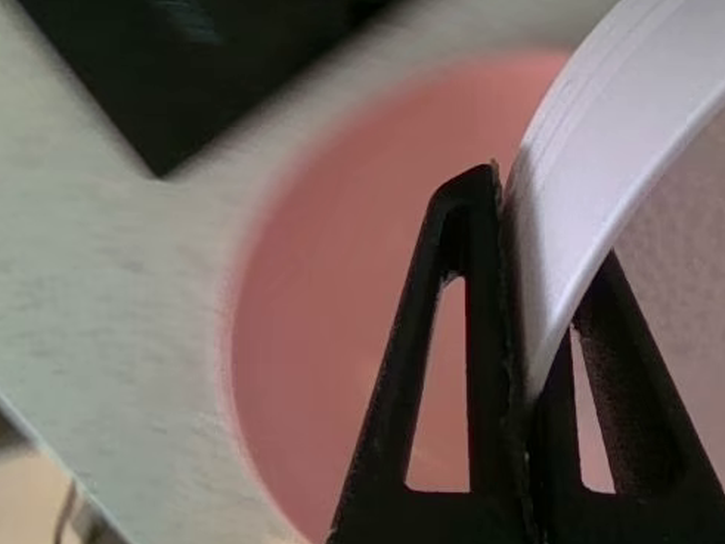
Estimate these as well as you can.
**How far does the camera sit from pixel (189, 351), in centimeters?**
about 36.4 centimeters

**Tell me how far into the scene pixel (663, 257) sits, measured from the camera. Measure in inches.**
about 6.6 inches

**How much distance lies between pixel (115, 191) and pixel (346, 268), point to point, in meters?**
about 0.090 meters

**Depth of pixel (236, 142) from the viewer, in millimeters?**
about 334 millimeters

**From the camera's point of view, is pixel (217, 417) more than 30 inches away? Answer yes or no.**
no

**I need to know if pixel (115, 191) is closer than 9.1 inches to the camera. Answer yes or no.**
no

